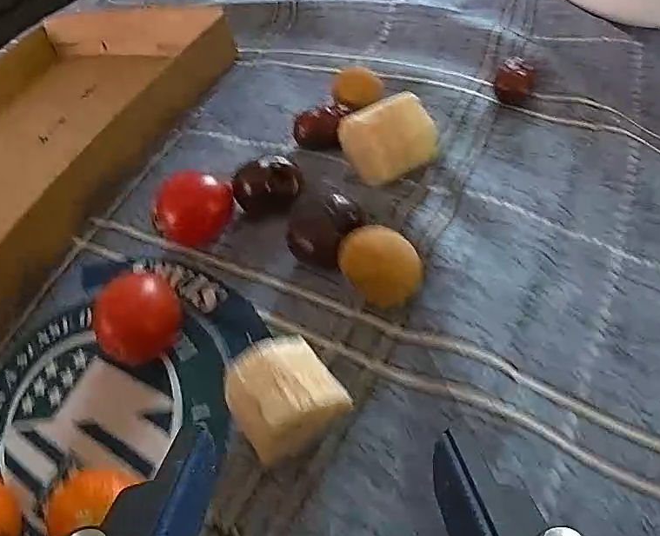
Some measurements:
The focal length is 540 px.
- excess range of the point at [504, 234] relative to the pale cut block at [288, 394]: 5.5 cm.
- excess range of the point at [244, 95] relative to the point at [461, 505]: 20.6 cm.
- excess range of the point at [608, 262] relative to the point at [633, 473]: 4.8 cm.
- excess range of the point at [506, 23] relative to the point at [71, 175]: 7.1 cm.
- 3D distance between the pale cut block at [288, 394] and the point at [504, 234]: 10.7 cm.
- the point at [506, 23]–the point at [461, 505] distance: 30.0 cm.
